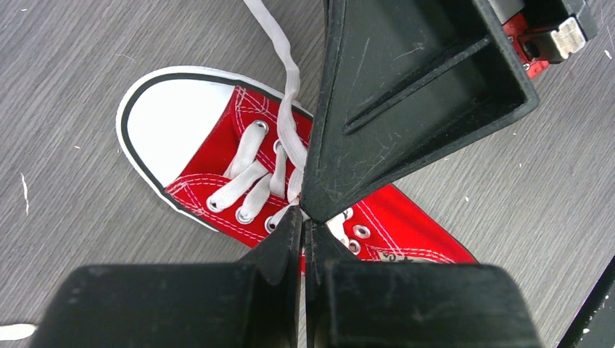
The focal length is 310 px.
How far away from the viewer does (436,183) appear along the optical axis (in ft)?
0.738

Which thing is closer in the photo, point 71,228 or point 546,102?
point 71,228

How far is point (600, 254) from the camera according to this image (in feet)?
0.796

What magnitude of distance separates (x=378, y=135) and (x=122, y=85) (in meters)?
0.175

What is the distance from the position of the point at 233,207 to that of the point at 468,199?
169mm

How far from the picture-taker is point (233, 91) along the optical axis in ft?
0.544

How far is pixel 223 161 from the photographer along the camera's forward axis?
165 millimetres

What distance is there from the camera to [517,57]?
0.083m

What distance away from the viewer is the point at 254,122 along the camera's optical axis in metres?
0.166

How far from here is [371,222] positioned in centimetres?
16.7

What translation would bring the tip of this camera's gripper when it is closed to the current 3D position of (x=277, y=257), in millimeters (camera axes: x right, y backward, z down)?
(-5, 64, 4)

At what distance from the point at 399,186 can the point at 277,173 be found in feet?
0.326

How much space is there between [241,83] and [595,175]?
0.274 metres

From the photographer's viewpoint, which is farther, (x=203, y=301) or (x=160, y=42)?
(x=160, y=42)

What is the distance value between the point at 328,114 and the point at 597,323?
11.61 inches

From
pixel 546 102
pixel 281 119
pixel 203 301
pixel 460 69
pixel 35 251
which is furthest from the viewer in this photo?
pixel 546 102

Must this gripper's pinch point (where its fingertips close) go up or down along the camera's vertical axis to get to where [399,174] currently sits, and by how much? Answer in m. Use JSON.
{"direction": "up", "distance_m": 0.018}

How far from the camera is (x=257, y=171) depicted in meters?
0.164

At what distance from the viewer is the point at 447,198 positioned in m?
0.226

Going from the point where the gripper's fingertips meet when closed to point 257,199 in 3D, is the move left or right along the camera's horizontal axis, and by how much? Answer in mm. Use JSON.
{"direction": "left", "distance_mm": 22}

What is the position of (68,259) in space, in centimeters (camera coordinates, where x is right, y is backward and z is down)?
(-15.1, -19.6, 5.4)

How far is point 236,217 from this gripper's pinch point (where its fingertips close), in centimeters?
3.6

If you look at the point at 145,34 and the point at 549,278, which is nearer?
the point at 145,34

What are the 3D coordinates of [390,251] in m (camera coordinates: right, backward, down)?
(0.044, -0.166, 0.041)

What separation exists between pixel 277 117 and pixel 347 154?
7.2cm

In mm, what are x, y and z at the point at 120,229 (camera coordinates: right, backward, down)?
(-120, -200, 35)

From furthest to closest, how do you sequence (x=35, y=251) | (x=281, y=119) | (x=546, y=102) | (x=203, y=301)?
(x=546, y=102)
(x=35, y=251)
(x=281, y=119)
(x=203, y=301)
